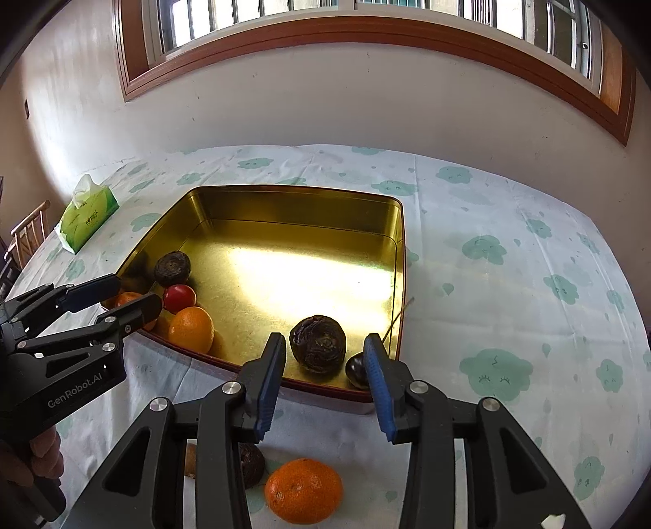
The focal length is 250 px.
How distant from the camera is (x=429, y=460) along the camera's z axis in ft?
0.15

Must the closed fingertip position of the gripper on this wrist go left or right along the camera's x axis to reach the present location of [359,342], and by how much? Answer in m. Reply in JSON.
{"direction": "right", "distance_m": 0.025}

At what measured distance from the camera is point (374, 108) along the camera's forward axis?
44.9cm

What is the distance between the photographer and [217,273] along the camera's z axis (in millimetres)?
231

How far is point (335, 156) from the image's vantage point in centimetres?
39.1

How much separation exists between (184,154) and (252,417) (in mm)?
619

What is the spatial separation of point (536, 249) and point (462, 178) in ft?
0.56

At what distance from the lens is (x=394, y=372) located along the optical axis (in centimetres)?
8.6

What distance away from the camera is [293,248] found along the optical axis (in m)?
0.25

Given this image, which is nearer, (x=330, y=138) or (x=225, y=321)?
(x=225, y=321)

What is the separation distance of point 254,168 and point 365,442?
41.0cm

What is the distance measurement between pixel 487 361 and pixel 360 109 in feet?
1.74

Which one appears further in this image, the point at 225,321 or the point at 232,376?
the point at 225,321

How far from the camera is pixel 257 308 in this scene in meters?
0.20

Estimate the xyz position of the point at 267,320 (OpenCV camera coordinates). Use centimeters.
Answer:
(-4.6, 3.6, 19.6)

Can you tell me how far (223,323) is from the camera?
0.638 ft

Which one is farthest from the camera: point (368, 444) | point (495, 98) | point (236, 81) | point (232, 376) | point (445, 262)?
point (236, 81)

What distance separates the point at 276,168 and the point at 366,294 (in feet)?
0.91

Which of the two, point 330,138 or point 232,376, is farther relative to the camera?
point 330,138

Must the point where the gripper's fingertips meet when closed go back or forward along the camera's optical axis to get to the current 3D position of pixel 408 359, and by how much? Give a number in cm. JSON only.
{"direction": "forward", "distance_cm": 3.9}

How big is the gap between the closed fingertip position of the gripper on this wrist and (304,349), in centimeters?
2.9

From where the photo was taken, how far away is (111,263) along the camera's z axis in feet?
0.82

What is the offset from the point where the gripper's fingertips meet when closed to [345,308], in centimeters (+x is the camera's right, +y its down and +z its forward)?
(1.6, -1.0, 7.2)

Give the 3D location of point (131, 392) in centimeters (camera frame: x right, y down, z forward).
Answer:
(-16.3, 9.8, 14.7)

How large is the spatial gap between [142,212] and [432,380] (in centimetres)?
46.0

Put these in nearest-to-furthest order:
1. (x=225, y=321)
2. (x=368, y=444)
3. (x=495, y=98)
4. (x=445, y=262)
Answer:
(x=368, y=444), (x=225, y=321), (x=445, y=262), (x=495, y=98)

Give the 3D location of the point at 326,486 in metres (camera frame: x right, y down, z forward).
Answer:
(0.001, 0.105, 0.093)
